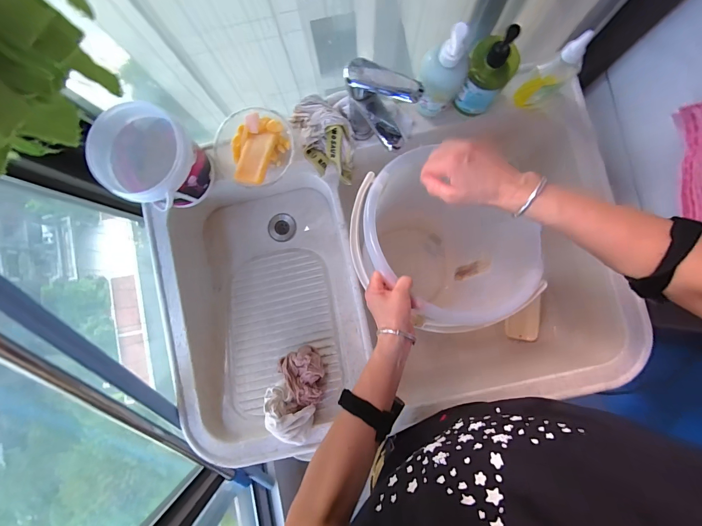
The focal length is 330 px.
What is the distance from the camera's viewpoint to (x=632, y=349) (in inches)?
22.53

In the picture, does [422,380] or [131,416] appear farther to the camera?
[422,380]

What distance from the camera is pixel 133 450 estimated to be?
3.119 feet

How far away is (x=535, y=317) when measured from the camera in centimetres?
72.0

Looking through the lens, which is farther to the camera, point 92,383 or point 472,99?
point 472,99

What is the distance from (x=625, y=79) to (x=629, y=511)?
706mm

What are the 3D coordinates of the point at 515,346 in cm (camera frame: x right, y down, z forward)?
(40.1, 20.4, 80.1)

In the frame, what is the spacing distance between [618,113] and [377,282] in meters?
0.576

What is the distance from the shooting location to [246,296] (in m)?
0.704

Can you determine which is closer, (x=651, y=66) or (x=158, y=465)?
(x=651, y=66)

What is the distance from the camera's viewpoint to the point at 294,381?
595 mm

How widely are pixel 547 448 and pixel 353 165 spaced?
1.803 feet

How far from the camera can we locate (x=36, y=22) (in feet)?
0.945

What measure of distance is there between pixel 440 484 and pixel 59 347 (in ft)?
1.549

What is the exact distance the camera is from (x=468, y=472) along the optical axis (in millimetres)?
250

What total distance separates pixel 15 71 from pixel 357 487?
52.2 cm

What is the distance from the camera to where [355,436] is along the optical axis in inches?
15.06

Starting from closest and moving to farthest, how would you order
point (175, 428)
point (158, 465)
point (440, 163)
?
1. point (440, 163)
2. point (175, 428)
3. point (158, 465)

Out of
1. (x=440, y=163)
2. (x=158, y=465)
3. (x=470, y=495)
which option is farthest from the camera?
(x=158, y=465)

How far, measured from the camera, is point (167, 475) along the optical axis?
1022 mm

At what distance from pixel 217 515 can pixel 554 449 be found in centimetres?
106.8

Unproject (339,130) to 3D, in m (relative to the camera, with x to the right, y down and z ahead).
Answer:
(-0.020, -0.240, 0.595)

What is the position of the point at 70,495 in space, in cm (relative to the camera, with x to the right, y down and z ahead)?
(-67.9, 56.5, 79.7)
